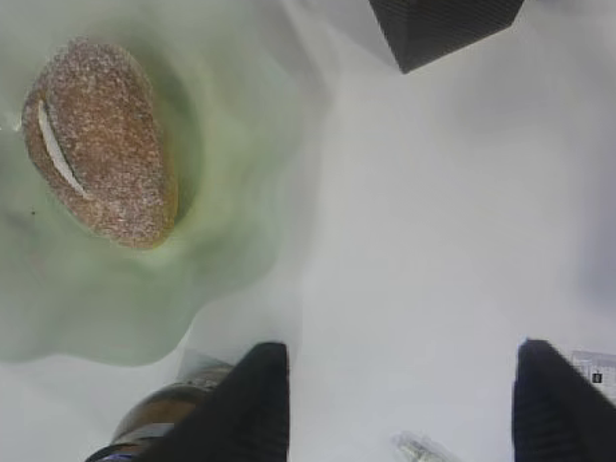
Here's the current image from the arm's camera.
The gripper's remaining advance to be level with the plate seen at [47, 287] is 21.5 centimetres.
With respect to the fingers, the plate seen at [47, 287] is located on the left.
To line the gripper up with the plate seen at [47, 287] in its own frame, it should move 18.7 centimetres to the left and 9.0 centimetres down.
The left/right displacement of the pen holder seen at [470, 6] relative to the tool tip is 3.5 centimetres to the right.
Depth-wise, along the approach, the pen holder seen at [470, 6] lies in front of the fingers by 23.1 centimetres.
